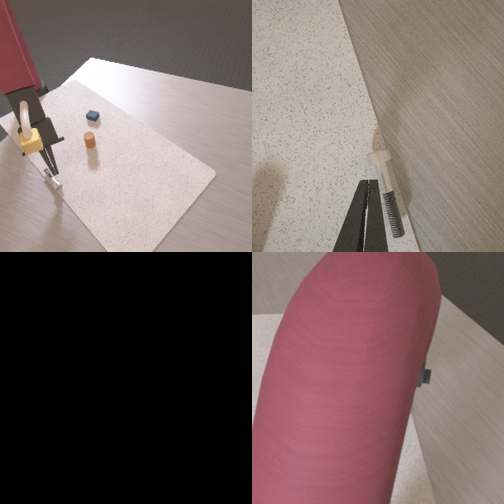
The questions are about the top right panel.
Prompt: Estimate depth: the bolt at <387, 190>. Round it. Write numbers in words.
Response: fourteen centimetres

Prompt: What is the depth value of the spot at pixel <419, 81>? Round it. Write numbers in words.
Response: seventeen centimetres

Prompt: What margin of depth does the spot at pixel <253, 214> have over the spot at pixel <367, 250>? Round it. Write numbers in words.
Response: eight centimetres

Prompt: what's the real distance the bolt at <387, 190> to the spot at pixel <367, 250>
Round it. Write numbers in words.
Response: seven centimetres

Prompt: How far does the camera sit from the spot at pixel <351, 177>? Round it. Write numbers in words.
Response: fifteen centimetres

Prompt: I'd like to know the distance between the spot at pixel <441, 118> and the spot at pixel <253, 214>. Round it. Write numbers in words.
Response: seventeen centimetres

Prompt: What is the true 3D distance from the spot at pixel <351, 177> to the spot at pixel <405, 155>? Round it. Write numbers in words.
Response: five centimetres

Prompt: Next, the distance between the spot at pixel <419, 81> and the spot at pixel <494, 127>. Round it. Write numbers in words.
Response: eight centimetres

